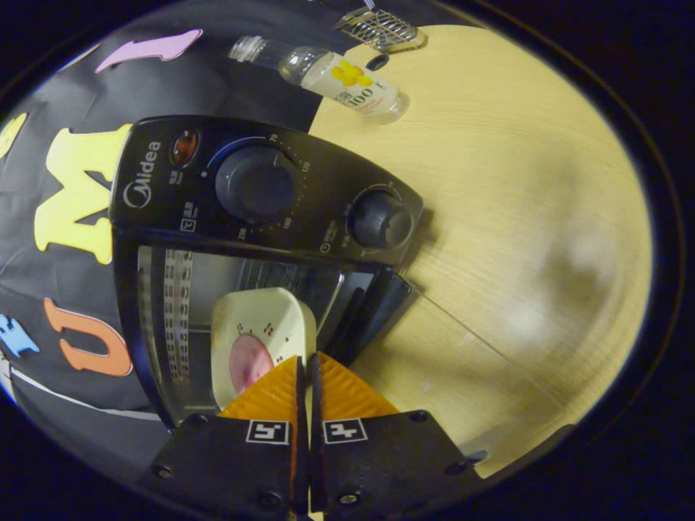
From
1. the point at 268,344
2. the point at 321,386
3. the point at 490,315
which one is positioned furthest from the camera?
the point at 268,344

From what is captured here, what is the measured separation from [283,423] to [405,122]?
28.3cm

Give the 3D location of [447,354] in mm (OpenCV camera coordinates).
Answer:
(80, 78, 151)

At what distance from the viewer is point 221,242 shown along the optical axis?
3.49 inches

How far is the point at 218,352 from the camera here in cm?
19.9

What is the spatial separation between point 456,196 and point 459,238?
0.038m

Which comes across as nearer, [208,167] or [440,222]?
[208,167]

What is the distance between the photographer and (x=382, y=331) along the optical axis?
204 millimetres

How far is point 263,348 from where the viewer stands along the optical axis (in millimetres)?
163

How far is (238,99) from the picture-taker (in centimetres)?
33.5

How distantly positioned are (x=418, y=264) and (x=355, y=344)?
3.67 inches

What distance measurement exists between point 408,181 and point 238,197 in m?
0.169

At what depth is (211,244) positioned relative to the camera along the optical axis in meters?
0.087

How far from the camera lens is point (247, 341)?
178 millimetres

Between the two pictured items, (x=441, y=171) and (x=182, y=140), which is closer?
(x=182, y=140)

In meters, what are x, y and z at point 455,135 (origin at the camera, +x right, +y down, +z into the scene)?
(0.101, -0.121, 0.158)

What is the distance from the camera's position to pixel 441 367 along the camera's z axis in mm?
153

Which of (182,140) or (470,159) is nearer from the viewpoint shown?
(182,140)

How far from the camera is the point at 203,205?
0.076 metres

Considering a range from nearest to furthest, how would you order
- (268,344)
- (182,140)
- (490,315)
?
1. (182,140)
2. (490,315)
3. (268,344)

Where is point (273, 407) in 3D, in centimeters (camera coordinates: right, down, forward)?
(-2.8, 7.1, 7.6)

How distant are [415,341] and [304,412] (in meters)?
0.126

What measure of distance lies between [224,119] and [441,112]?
0.199m
